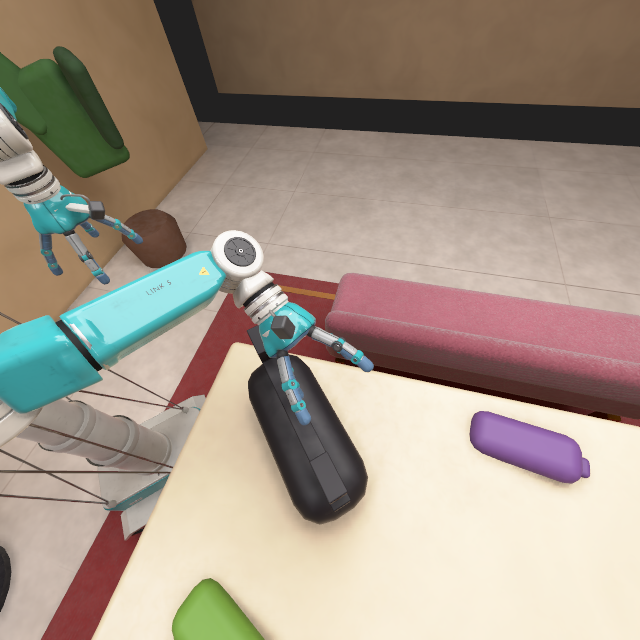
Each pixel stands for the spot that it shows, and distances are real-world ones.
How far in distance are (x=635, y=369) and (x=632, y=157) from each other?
302.5 centimetres

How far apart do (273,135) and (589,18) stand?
3.170m

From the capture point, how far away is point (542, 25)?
2.853 meters

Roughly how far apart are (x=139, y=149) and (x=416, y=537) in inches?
121.54

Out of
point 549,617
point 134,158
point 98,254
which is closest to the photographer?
point 549,617

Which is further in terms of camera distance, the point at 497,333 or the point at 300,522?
the point at 497,333

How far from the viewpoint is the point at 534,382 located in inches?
41.17

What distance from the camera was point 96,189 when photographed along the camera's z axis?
2.139 m

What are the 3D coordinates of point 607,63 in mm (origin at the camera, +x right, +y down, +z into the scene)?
(2873, -2563, 2949)

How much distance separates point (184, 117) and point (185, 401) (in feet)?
9.087

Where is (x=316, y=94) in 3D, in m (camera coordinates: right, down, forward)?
(-0.045, -2.914, 3.813)

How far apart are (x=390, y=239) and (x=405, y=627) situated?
84.19 inches

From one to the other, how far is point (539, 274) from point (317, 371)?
1950 millimetres

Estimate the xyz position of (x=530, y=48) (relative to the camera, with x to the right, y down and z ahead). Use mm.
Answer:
(2139, -2759, 2998)

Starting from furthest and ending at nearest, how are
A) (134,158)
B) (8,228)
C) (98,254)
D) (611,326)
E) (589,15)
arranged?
1. (589,15)
2. (134,158)
3. (98,254)
4. (8,228)
5. (611,326)

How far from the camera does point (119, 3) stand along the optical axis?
2063 millimetres

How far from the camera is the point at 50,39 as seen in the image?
5.656 feet

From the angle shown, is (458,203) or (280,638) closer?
(280,638)

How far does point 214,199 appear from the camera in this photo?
2714mm

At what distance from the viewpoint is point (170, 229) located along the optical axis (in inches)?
84.00

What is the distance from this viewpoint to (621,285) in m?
1.912

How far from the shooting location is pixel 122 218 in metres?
2.384

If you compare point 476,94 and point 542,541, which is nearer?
point 542,541
